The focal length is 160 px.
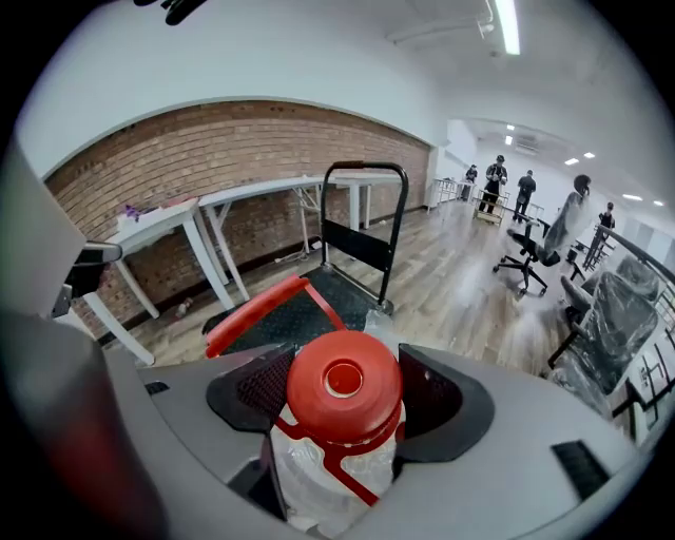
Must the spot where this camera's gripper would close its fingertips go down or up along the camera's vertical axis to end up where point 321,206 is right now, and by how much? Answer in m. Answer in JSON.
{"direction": "up", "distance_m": 0.406}

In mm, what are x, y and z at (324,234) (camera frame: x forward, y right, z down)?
(935, -123, -203)

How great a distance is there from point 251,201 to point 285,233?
1.445ft

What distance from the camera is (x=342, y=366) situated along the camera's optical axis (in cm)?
7.6

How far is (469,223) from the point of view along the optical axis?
8.698ft

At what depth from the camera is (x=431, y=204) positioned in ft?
10.257

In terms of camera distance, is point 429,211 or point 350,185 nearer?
point 350,185

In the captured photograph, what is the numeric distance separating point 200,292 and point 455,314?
79.86 inches

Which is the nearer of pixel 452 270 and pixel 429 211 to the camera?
pixel 452 270

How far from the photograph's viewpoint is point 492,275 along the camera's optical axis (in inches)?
49.65

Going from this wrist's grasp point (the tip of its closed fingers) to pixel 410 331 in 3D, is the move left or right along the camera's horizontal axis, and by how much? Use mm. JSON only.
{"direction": "right", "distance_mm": 393}

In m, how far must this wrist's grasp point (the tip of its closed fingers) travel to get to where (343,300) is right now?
0.753

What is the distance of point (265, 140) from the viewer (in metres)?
0.994

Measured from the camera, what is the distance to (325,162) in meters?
1.436

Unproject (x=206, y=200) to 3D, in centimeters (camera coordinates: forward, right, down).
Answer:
(57.7, -65.5, -32.0)

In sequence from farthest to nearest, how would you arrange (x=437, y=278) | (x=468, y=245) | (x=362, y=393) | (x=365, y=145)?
(x=468, y=245)
(x=365, y=145)
(x=437, y=278)
(x=362, y=393)

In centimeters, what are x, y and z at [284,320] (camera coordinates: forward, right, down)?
(73.9, -30.0, 25.6)

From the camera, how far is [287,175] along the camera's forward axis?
4.128 feet

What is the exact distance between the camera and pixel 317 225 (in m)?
1.707

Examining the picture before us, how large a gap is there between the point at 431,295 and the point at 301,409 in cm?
123.7

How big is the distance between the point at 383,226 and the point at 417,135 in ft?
5.314

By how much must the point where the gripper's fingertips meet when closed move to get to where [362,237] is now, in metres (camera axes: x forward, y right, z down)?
(0.598, 0.085, -0.191)

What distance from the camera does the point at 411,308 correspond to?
1005 mm

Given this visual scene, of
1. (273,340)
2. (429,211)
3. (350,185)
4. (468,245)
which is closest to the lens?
(273,340)

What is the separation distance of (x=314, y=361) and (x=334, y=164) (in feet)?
2.818

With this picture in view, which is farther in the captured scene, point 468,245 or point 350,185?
point 468,245

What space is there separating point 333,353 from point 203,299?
154.8cm
